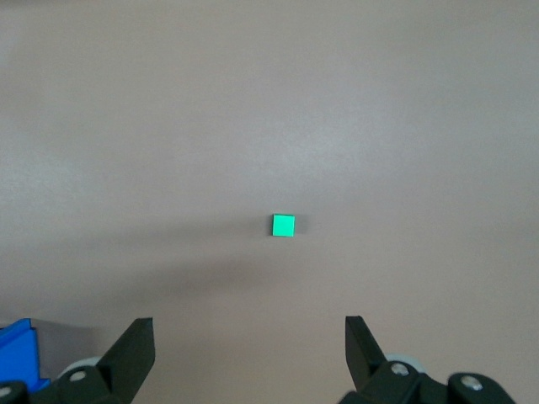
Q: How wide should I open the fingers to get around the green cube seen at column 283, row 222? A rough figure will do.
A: 4 centimeters
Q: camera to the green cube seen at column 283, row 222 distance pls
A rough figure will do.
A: Around 56 centimeters.
